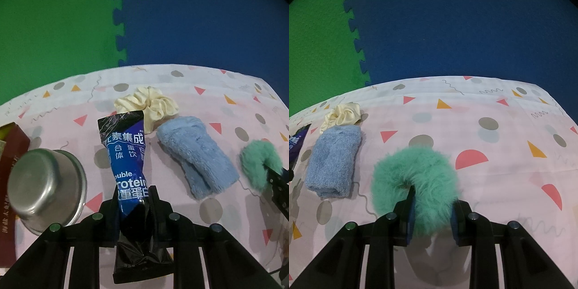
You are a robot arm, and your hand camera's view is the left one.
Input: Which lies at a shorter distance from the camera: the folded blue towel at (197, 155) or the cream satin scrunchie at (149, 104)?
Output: The folded blue towel
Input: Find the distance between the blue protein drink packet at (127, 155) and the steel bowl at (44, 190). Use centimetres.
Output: 9.8 centimetres
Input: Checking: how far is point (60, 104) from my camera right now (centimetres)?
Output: 25.2 centimetres
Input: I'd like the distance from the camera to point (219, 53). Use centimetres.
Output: 32.0 centimetres
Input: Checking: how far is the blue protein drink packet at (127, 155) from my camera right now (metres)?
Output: 0.108 metres
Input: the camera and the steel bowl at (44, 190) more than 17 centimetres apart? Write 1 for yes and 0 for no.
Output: 0
